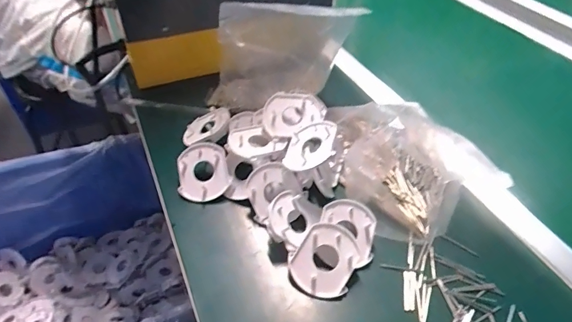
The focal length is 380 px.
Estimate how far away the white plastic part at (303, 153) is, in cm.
42.9
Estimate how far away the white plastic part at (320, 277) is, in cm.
37.8
